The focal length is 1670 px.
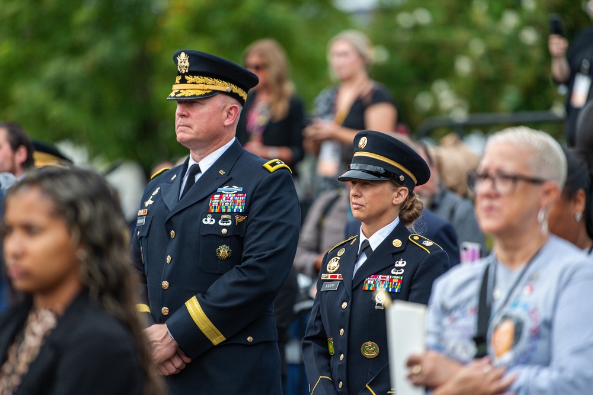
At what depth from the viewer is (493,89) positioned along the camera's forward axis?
26.2 meters

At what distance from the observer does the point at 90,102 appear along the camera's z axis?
29109 mm

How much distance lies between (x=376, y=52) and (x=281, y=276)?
34343mm

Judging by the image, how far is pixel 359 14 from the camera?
54906mm

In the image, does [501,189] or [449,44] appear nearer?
[501,189]

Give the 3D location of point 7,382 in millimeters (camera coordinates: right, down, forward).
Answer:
(-953, 610, 5504)

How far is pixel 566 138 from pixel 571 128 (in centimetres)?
184

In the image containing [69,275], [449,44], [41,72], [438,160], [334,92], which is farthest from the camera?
[449,44]

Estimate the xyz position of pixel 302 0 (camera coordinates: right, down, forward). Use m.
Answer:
(0.11, -3.96, 33.59)

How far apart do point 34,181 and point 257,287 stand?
3081 mm

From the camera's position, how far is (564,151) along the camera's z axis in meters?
7.64

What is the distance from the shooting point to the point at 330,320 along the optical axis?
8.66m

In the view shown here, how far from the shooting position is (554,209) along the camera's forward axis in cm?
719

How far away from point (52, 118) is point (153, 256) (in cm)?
1907

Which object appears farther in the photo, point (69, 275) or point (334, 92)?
point (334, 92)

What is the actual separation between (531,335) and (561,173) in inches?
27.8

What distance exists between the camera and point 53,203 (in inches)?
219

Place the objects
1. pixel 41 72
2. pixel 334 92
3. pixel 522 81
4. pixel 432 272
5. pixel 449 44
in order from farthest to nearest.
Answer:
pixel 449 44 > pixel 41 72 > pixel 522 81 > pixel 334 92 > pixel 432 272

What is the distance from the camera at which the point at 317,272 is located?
14.0 metres

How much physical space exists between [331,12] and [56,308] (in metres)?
30.1

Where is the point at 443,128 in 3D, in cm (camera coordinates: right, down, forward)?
(305, -143, 3475)

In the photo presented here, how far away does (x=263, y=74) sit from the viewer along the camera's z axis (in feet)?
54.0
